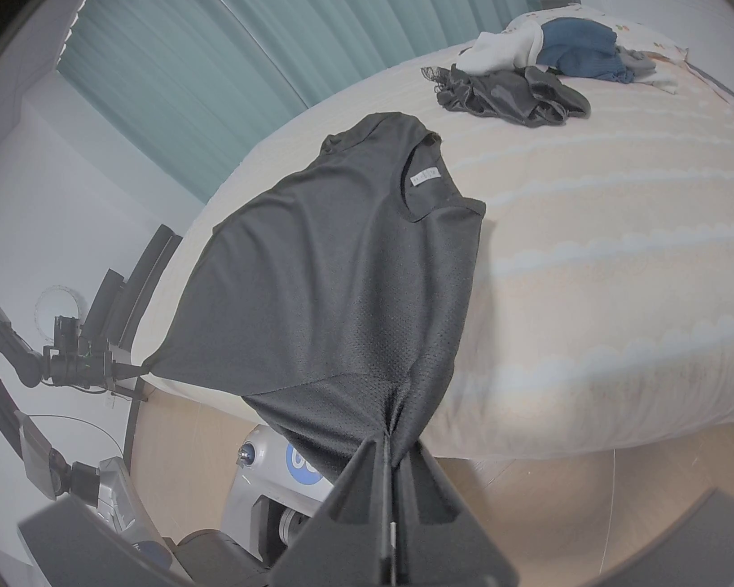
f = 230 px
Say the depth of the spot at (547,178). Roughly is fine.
17 cm
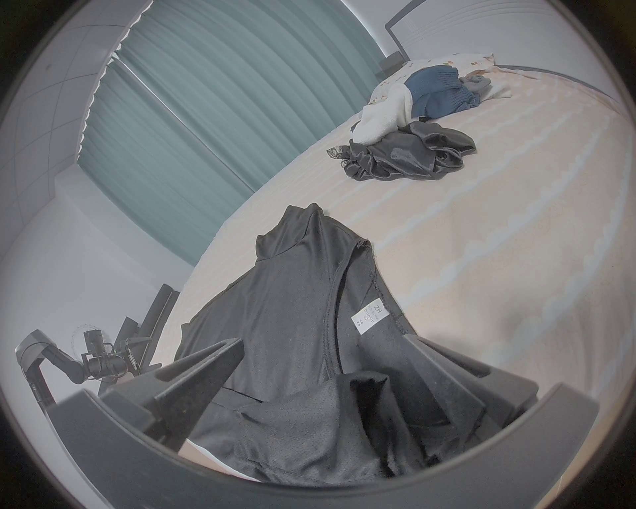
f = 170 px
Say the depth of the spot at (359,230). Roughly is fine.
23 cm
